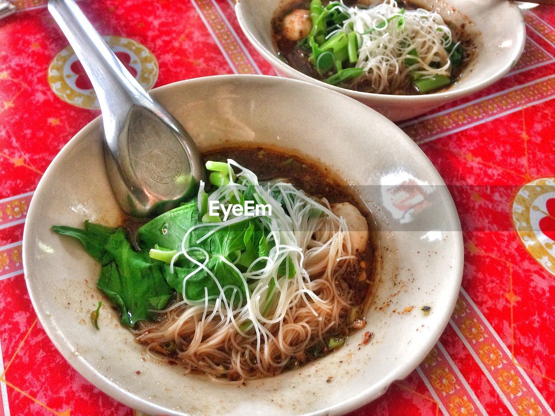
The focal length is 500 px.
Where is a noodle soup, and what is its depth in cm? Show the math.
Location: (243, 270)
Endpoints: (105, 294), (371, 245)
Apparent size = sqrt((371 - 105)**2 + (294 - 245)**2) = 270 px
Actual size ~ 10.2 cm
Distance = focal length * actual size / apparent size = 500 * 10.2 / 270 = 18.9 cm
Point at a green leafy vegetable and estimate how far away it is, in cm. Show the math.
Location: (123, 271)
Endpoints: (85, 222), (158, 308)
Apparent size = sqrt((158 - 85)**2 + (308 - 222)**2) = 113 px
Actual size ~ 4.1 cm
Distance = focal length * actual size / apparent size = 500 * 4.1 / 113 = 18.1 cm
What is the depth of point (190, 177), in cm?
20.3
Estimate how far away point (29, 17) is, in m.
0.27
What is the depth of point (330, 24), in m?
0.28
